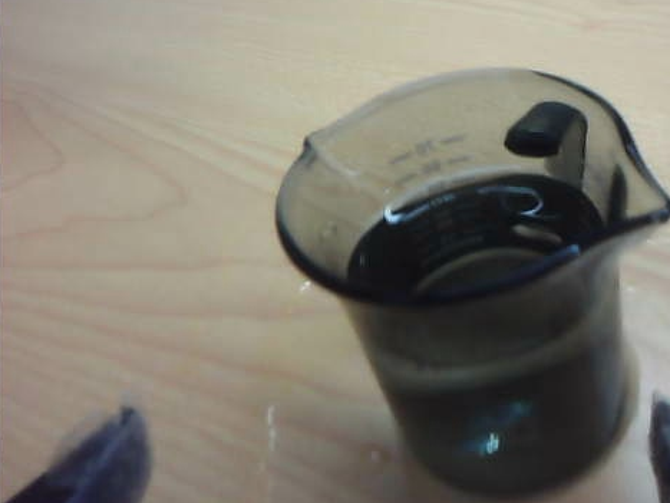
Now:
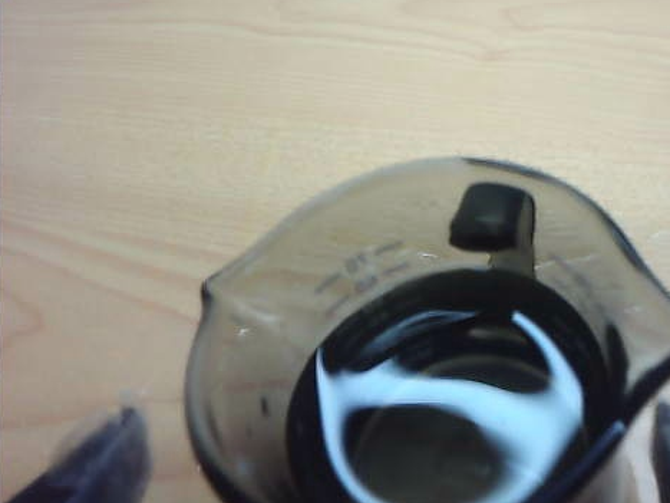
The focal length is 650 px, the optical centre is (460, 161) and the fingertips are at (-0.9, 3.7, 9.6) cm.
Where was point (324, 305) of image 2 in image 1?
[396, 176]
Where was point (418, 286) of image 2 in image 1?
[477, 178]
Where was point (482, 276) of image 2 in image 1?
[529, 178]
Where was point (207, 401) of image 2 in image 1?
[292, 210]
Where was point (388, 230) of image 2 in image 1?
[456, 125]
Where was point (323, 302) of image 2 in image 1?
[395, 174]
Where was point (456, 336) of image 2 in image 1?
[502, 229]
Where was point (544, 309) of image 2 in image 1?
[575, 210]
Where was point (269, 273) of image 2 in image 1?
[355, 141]
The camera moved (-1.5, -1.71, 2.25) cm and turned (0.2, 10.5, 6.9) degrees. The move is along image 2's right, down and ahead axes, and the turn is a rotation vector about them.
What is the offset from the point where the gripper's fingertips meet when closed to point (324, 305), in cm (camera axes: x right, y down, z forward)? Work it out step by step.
Same point in image 1: (396, 176)
Lens distortion: small
With the camera's turn undone = (396, 176) rotated by (-0.2, -10.5, -6.9) degrees = (275, 194)
Disparity in y = 194 - 305 = -111 px
Pixels from centre = 194 - 161 = 33 px
Depth = (focal length × move down - pixels from centre × move ahead) / disparity = (650 × (-1.71) - 33 × 2.25) / (-111) = (-1111.5 - 74.25) / (-111) = -1185.75 / (-111) = 10.7 cm
Right of the camera = (x - centre x) × depth / focal length = (324 - 460) × 10.7 / 650 = -2.2 cm
Down from the camera = (y - centre y) × depth / focal length = (305 - 161) × 10.7 / 650 = 2.4 cm
From the fingertips = (right, down, depth) - fingertips = (-2.2, 2.4, 10.7) - (-0.9, 3.7, 9.6) = (-1.3, -1.3, 1.1) cm
If I closed now, would that point be between the fingertips? no
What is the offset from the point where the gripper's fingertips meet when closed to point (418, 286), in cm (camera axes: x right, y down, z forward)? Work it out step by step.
Same point in image 1: (477, 178)
Lens distortion: small
With the camera's turn undone = (477, 178) rotated by (-0.2, -10.5, -6.9) degrees = (359, 186)
Disparity in y = 186 - 286 = -100 px
Pixels from centre = 186 - 161 = 25 px
Depth = (focal length × move down - pixels from centre × move ahead) / disparity = (650 × (-1.71) - 25 × 2.25) / (-100) = (-1111.5 - 56.25) / (-100) = -1167.75 / (-100) = 11.7 cm
Right of the camera = (x - centre x) × depth / focal length = (418 - 460) × 11.7 / 650 = -0.8 cm
Down from the camera = (y - centre y) × depth / focal length = (286 - 161) × 11.7 / 650 = 2.2 cm
From the fingertips = (right, down, depth) - fingertips = (-0.8, 2.2, 11.7) - (-0.9, 3.7, 9.6) = (0.1, -1.5, 2.1) cm
If I closed now, would that point be between the fingertips? no
